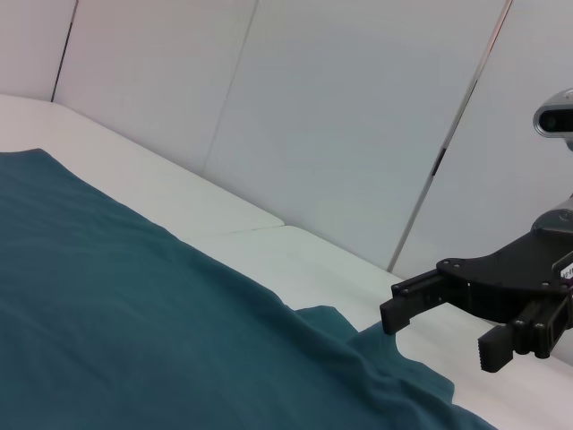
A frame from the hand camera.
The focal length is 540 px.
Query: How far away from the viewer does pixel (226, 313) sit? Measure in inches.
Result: Around 19.3 inches.
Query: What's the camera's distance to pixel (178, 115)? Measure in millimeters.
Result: I'd estimate 1011 millimeters.
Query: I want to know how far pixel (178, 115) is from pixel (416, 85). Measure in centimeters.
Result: Close to 44.2 centimeters.
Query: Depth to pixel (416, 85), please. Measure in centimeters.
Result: Around 79.5 centimeters.
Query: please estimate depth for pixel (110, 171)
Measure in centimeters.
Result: It's about 81.3 centimeters away.
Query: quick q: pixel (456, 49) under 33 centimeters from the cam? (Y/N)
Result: N
